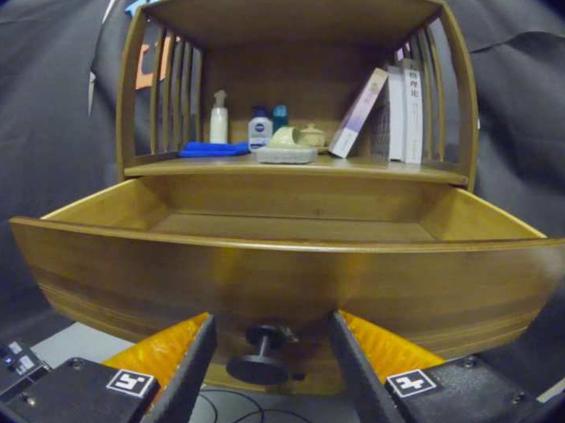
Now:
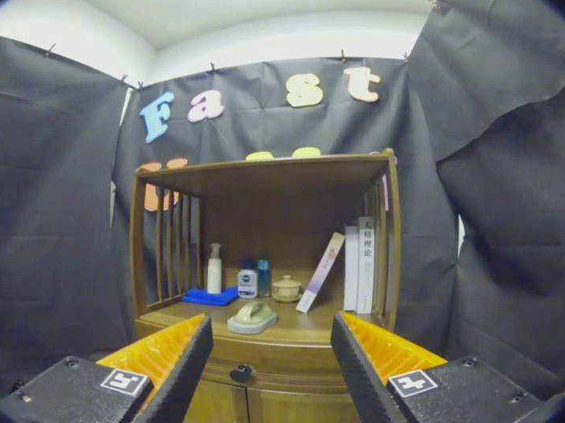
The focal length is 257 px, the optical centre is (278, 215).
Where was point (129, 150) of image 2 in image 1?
[112, 41]
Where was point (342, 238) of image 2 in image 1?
[385, 75]
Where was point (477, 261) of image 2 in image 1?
[496, 153]
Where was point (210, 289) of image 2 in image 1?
[215, 139]
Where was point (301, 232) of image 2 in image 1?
[325, 82]
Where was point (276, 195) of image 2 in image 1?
[296, 43]
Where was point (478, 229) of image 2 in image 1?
[499, 120]
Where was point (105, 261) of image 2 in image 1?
[82, 156]
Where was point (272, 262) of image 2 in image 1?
[291, 111]
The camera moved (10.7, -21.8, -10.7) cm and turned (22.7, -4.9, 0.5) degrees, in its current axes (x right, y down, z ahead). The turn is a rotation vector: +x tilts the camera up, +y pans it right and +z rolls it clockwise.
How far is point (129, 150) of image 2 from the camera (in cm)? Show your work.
Match in image 1: (112, 41)
Lens distortion: too large to triangulate
Estimated depth: about 138.0 cm
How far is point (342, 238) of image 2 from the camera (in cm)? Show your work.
Match in image 1: (385, 75)
Lens distortion: too large to triangulate
Estimated depth: about 61.0 cm
